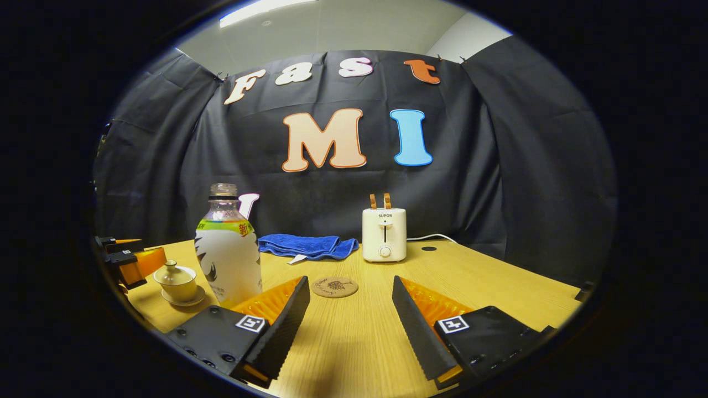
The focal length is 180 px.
How far from the camera would you say the point near <334, 287> is, in cm? -> 27.8
Determine the distance from the point near <334, 287> to the point at <390, 260>. Answer in cm. -> 16.5
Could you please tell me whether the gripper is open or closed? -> It is open.
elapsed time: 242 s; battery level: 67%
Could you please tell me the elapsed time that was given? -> 242 s
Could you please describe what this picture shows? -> A wide-angle view of a wooden table holding a bottle, a small lidded cup, a blue cloth, a round coaster and a toaster, with gripper jaws in front and large letters on a black curtain behind.
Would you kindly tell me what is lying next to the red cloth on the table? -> The cloth is blue, not red.
From where this photo was taken, how far away is the point at <343, 98>, in cm? -> 65.0
